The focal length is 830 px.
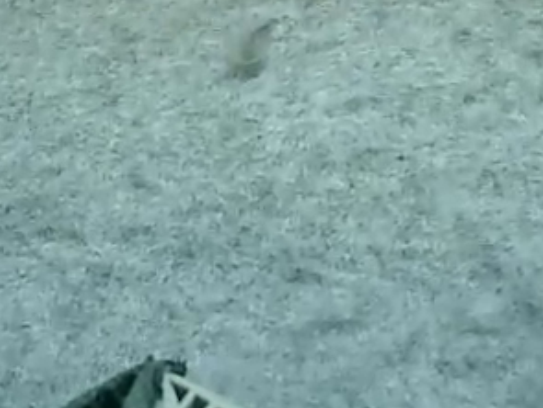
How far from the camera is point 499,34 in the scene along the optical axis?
269mm

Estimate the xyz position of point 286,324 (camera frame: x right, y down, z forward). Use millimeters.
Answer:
(4, 31, 210)

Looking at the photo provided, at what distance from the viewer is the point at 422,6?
0.915ft

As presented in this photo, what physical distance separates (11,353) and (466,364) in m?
0.115

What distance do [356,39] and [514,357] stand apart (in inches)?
4.62

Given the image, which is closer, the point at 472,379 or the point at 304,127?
the point at 472,379

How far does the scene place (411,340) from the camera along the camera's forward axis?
20.5cm

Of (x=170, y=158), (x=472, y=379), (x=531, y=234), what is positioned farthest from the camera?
(x=170, y=158)

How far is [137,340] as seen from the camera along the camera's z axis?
211 mm

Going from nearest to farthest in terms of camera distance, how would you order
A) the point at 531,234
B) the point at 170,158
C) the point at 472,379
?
the point at 472,379, the point at 531,234, the point at 170,158

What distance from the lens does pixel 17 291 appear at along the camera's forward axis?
8.78 inches

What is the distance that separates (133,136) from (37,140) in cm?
3.1

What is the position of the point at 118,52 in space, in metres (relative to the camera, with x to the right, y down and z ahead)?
(-0.051, -0.051, 0.278)

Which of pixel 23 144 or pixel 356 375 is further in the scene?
pixel 23 144

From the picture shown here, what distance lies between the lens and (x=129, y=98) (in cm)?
26.5

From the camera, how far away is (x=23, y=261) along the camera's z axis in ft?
0.751

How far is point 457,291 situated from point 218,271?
62mm

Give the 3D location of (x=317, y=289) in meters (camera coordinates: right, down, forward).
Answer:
(0.012, 0.022, 0.216)

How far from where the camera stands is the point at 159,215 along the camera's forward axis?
0.235m

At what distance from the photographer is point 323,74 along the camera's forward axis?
0.863ft

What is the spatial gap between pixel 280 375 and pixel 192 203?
0.060m

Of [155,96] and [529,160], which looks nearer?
[529,160]

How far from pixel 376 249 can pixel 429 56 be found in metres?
0.074
